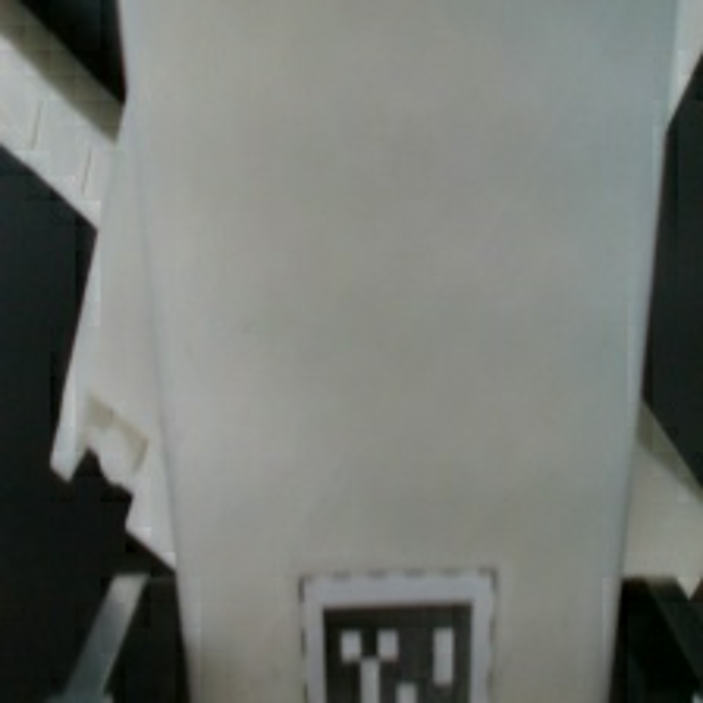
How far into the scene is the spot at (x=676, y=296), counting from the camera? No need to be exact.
9 inches.

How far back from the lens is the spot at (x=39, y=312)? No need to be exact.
9 inches.

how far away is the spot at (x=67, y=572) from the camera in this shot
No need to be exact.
10 inches.

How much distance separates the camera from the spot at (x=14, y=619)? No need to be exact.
11 inches.

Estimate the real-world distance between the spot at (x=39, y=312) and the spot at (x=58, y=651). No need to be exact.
4 inches.

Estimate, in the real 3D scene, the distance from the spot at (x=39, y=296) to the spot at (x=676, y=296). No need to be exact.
11 inches.

